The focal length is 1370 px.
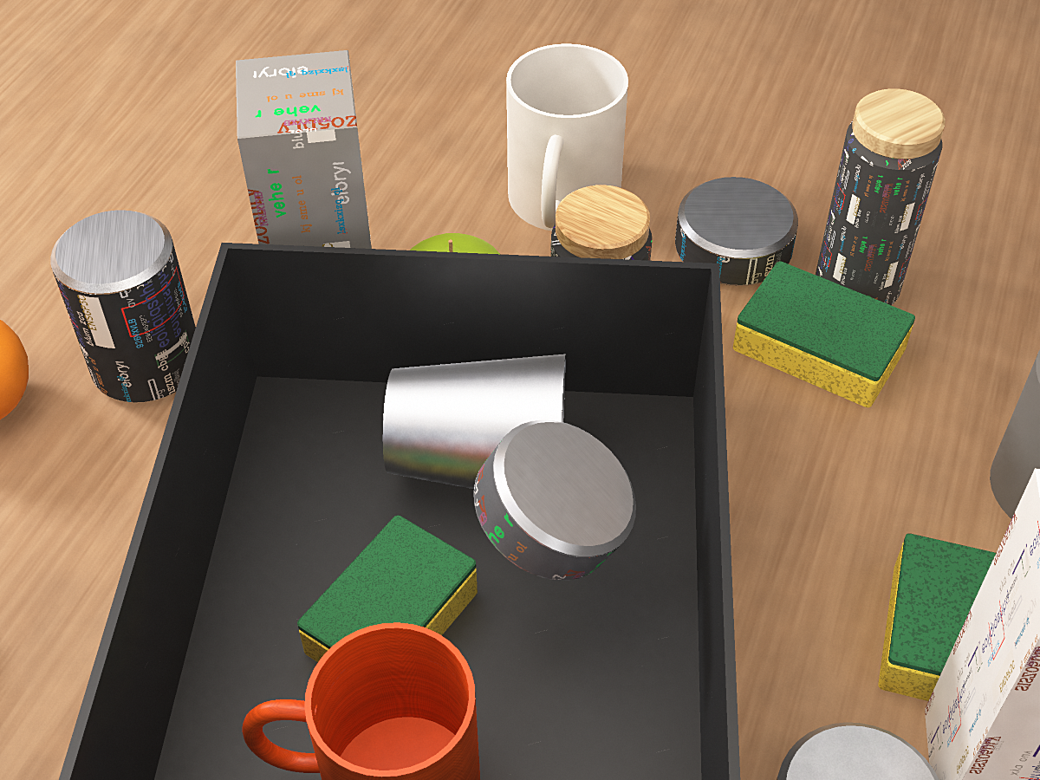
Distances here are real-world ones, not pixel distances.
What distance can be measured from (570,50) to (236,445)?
1.223 ft

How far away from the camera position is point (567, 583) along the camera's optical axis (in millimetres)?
809

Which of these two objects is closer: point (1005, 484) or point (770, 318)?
point (1005, 484)

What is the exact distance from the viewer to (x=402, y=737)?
2.429 ft

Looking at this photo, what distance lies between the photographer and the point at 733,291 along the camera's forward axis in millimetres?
970

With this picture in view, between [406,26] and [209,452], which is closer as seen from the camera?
[209,452]

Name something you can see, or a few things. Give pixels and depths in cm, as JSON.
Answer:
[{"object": "sponge", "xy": [927, 611], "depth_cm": 75.8}, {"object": "cup", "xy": [464, 413], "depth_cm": 79.2}]

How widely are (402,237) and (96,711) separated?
46.9cm

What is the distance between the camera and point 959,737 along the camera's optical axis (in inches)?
26.70

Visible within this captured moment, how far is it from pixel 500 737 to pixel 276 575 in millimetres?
170

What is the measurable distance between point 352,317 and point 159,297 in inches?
4.67

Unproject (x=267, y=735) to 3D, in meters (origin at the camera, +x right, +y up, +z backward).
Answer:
(-0.137, -0.188, -0.746)

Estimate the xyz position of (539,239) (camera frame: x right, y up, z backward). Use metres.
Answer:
(0.014, 0.110, -1.007)

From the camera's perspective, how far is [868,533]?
2.738 ft

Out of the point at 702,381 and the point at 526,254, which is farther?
the point at 526,254

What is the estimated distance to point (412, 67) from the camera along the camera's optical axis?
1.144 m

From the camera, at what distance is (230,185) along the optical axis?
104.7 cm

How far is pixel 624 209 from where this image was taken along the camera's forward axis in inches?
34.58
